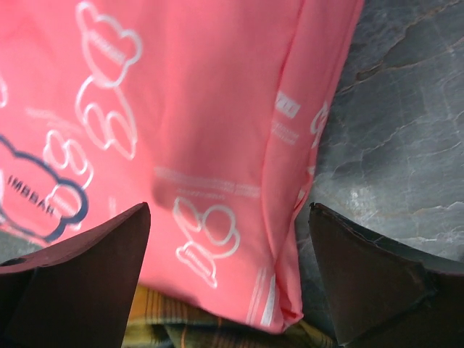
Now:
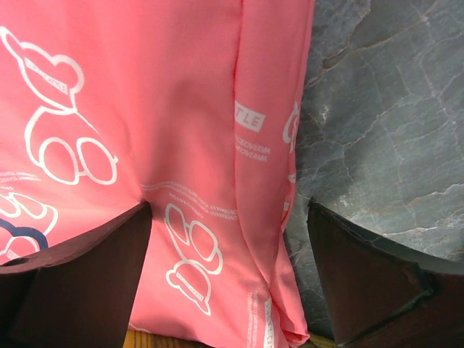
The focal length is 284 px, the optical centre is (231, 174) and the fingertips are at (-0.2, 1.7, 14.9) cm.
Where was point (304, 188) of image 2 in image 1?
[322, 182]
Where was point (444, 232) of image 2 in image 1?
[442, 245]
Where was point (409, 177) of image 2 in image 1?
[418, 189]
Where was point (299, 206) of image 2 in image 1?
[314, 199]
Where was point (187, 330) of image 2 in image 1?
[192, 298]
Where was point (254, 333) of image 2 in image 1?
[255, 304]
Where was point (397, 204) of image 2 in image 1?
[403, 211]
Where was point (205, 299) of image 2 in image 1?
[212, 274]
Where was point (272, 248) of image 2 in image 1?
[285, 228]
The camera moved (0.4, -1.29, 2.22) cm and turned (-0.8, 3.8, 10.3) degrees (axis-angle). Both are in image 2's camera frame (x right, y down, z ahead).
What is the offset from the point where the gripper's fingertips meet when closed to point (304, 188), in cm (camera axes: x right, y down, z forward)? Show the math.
Match in image 1: (322, 182)
Lens distortion: small
Corrected for the turn = (322, 182) rotated by (0.8, -3.8, -10.3) degrees = (301, 164)
Shift in y = 164 − 188 = -24 px
Pixels from centre = 164 − 174 = -10 px
Depth = (focal length × move down − pixels from centre × move ahead) / shift = (284 × (-1.29) − (-10) × 2.22) / (-24) = (-366.36 − (-22.2)) / (-24) = -344.16 / (-24) = 14.3 cm
Right of the camera = (x − centre x) × depth / focal length = (304 − 231) × 14.3 / 284 = 3.7 cm
Down from the camera = (y − centre y) × depth / focal length = (188 − 174) × 14.3 / 284 = 0.7 cm
From the fingertips = (right, down, depth) − fingertips = (3.7, 0.7, 14.3) − (-0.2, 1.7, 14.9) = (3.9, -1.0, -0.6) cm
Between the fingers? maybe
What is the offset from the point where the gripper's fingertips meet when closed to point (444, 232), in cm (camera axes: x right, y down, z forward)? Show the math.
Match in image 1: (442, 245)
Lens distortion: small
Corrected for the turn = (442, 245) rotated by (0.8, -3.8, -10.3) degrees = (422, 202)
Shift in y = 202 − 232 = -30 px
Pixels from centre = 202 − 174 = 28 px
Depth = (focal length × move down − pixels from centre × move ahead) / shift = (284 × (-1.29) − 28 × 2.22) / (-30) = (-366.36 − 62.16) / (-30) = -428.52 / (-30) = 14.3 cm
Right of the camera = (x − centre x) × depth / focal length = (444 − 231) × 14.3 / 284 = 10.7 cm
Down from the camera = (y − centre y) × depth / focal length = (232 − 174) × 14.3 / 284 = 2.9 cm
From the fingertips = (right, down, depth) − fingertips = (10.7, 2.9, 14.3) − (-0.2, 1.7, 14.9) = (10.9, 1.2, -0.6) cm
Between the fingers? no
